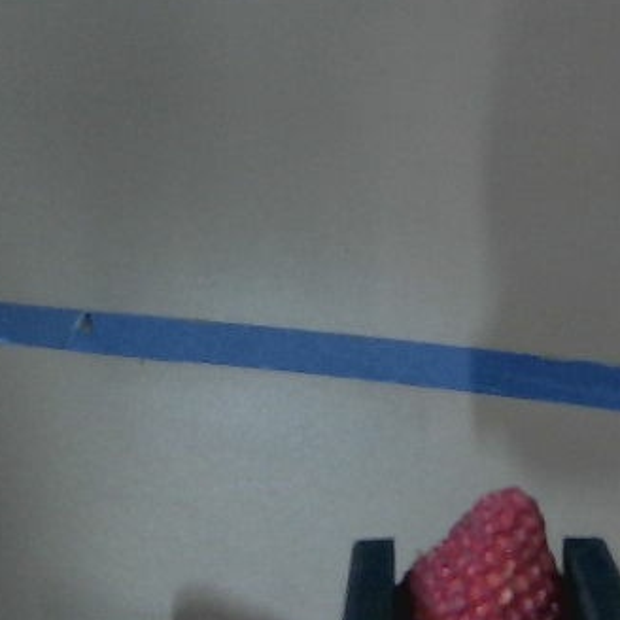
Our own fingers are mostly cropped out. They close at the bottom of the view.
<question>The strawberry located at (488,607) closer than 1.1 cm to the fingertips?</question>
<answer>nope</answer>
